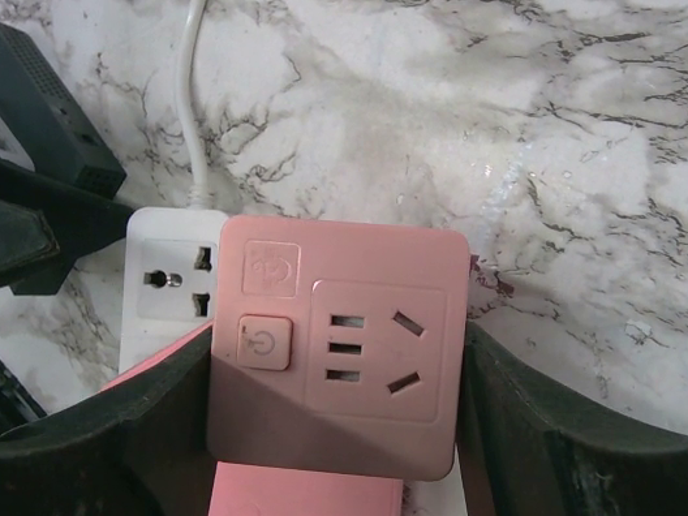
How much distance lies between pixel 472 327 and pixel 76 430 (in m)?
0.10

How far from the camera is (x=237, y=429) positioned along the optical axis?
0.385 ft

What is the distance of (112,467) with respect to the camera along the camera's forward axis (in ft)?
0.25

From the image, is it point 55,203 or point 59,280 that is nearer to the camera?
point 55,203

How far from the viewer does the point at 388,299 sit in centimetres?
11.6

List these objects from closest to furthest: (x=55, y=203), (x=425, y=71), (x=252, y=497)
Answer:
1. (x=252, y=497)
2. (x=425, y=71)
3. (x=55, y=203)

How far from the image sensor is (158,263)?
0.22 m

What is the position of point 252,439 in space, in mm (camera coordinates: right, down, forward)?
(-21, 42, 117)

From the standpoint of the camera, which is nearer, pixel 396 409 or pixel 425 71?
pixel 396 409

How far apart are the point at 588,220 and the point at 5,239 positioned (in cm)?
19.1

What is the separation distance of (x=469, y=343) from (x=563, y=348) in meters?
0.07

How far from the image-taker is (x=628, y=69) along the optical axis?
16.7 centimetres

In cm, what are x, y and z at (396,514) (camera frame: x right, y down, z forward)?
(1.8, 8.9, 17.3)

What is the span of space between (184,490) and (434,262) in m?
0.07

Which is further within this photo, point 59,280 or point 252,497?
point 59,280

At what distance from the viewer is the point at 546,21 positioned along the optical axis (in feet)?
0.60

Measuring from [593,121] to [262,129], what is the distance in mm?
148

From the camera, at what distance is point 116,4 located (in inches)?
12.40

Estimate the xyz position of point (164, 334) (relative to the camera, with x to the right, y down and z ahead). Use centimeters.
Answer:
(-7.5, 3.2, 21.7)

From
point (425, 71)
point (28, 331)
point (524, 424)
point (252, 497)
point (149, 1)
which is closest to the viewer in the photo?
point (524, 424)

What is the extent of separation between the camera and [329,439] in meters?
0.12

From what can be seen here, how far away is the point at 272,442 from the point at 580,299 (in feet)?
0.38

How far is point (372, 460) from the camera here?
114 millimetres
